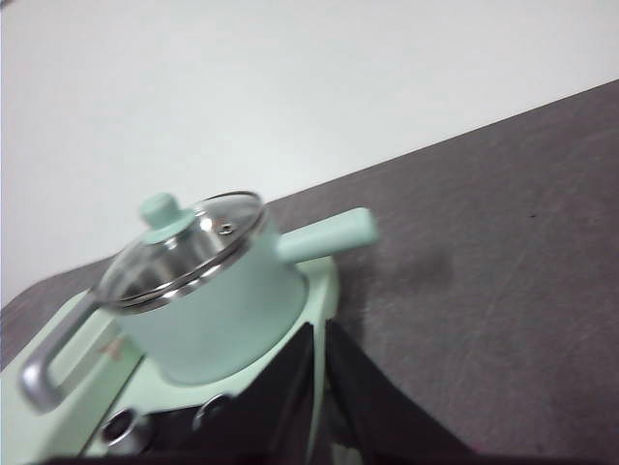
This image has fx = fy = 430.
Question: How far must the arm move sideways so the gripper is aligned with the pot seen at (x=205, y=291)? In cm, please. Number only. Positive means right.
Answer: -8.1

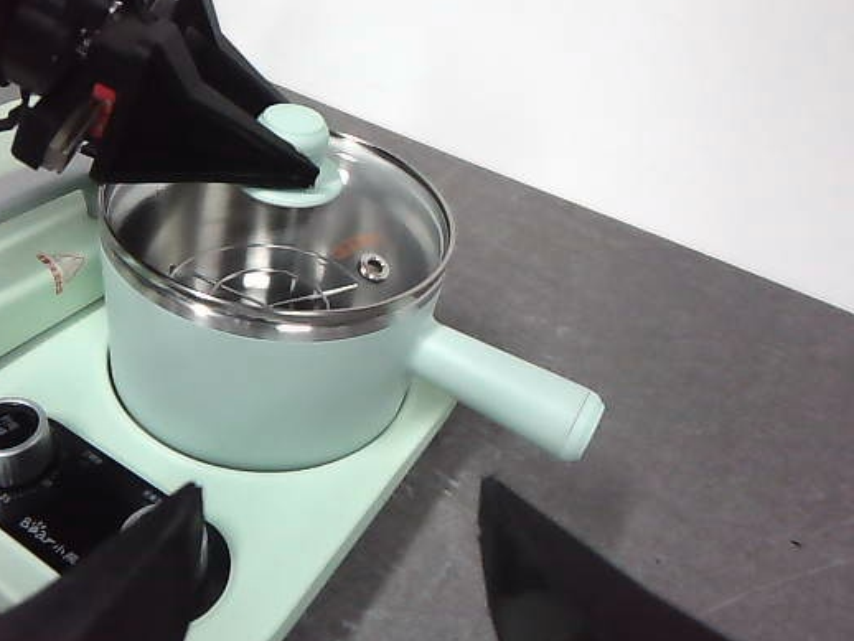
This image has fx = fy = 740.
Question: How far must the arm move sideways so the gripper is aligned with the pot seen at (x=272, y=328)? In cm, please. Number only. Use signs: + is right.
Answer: -2.6

